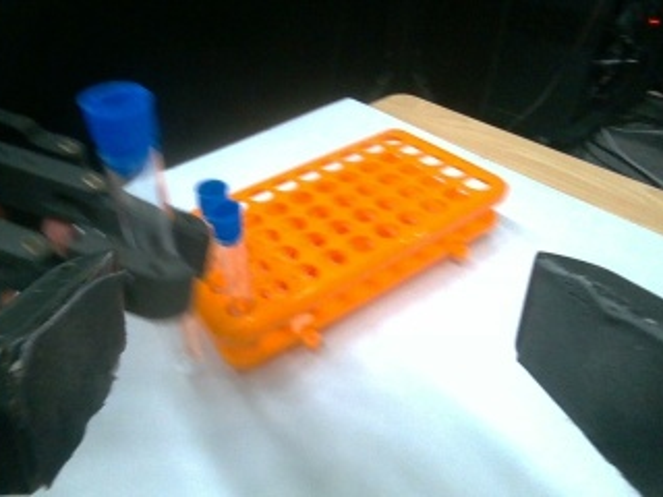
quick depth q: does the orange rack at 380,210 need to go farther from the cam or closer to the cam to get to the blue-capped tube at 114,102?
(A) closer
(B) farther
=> (A) closer
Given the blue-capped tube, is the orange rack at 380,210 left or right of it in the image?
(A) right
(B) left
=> (A) right
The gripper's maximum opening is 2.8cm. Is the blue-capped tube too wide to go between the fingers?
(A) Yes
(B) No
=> (B) No
